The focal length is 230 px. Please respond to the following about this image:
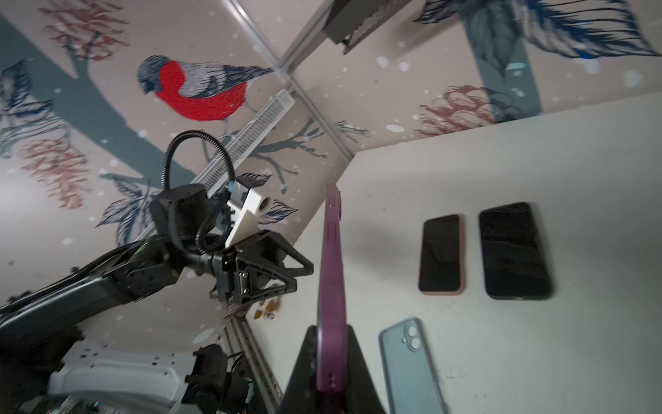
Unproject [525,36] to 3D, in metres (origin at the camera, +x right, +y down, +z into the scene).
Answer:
(0.350, -0.279, 0.414)

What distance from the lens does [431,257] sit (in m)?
0.424

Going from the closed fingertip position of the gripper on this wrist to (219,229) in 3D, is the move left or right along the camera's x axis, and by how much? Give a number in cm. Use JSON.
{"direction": "left", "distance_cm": 16.2}

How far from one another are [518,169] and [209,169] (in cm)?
75.8

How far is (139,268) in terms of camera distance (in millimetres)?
311

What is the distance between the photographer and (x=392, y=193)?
0.638m

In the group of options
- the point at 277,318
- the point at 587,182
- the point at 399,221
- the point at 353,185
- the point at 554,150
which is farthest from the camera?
the point at 353,185

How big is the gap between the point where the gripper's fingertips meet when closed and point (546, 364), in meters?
0.315

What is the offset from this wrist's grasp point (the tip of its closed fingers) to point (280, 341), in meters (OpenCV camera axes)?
(-0.121, 0.265, 0.474)

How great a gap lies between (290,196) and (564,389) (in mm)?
793

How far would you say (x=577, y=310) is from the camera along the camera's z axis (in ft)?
0.879

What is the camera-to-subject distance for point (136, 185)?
65.2cm

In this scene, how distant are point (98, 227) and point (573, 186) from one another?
1.020m

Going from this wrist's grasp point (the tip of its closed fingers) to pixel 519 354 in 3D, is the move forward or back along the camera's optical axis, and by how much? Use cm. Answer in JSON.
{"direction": "forward", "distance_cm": 18.3}

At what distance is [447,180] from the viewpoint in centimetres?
53.0

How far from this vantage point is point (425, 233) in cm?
46.3

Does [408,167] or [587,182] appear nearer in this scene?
[587,182]

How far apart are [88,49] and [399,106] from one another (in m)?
0.832

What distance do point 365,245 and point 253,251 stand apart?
341 mm

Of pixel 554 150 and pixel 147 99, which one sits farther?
pixel 147 99

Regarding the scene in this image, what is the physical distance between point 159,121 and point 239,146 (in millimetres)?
231

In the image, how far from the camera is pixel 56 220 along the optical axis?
0.574m

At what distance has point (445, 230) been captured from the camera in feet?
1.433

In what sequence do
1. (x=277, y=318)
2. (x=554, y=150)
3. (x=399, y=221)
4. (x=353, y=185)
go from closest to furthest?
(x=554, y=150) → (x=399, y=221) → (x=277, y=318) → (x=353, y=185)

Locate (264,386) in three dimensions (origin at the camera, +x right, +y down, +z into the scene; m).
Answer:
(-0.145, 0.380, 0.514)

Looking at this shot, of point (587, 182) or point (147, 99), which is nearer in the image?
point (587, 182)

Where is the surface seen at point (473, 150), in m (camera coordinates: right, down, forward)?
(0.329, -0.113, 0.534)
